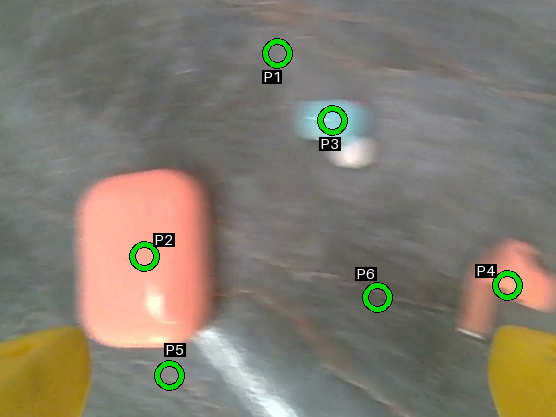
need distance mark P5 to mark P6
Best guess: 80 millimetres.
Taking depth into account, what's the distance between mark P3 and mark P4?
It comes to 73 millimetres.
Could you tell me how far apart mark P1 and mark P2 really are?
About 87 millimetres, straight-line.
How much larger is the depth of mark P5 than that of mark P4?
Looks like 33 millimetres.
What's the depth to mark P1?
I'd estimate 169 millimetres.
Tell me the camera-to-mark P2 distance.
Its depth is about 155 millimetres.
